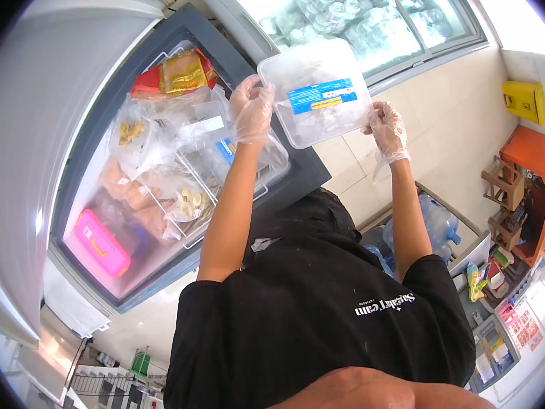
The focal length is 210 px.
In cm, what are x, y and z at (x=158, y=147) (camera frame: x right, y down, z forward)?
(-34.3, -17.0, 54.5)

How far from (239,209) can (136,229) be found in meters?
1.06

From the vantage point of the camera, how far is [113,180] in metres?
0.80

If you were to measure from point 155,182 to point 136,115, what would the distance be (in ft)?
0.85

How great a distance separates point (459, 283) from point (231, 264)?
1164 mm

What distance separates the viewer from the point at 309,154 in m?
0.55

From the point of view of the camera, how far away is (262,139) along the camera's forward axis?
320mm

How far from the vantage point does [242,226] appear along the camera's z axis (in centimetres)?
36.3

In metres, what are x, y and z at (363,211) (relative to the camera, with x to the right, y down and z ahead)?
(0.738, 0.057, 1.584)

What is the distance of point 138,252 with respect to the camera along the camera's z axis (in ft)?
3.72

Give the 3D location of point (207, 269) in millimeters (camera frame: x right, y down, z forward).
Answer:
(-110, 109, 328)

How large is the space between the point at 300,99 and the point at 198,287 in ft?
1.25

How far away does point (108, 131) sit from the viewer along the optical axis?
1.761ft

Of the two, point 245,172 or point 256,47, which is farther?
point 256,47

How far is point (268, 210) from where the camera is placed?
576mm

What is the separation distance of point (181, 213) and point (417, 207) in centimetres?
72.6

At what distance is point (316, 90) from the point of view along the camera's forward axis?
1.184 feet

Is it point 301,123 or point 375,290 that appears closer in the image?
point 375,290

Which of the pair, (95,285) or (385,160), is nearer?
(385,160)

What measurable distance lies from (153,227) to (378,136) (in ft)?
3.23

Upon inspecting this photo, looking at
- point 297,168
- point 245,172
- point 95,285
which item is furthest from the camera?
point 95,285

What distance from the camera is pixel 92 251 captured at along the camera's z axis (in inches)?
35.46

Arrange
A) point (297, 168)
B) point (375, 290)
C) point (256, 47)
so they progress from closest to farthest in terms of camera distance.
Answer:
point (375, 290), point (256, 47), point (297, 168)
